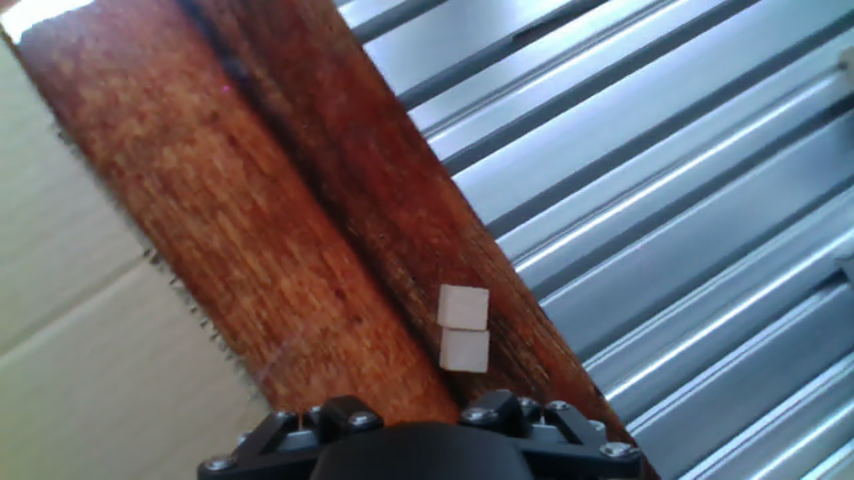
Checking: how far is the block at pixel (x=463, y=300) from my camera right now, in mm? 282 mm
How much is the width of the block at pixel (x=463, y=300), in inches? 0.9 in
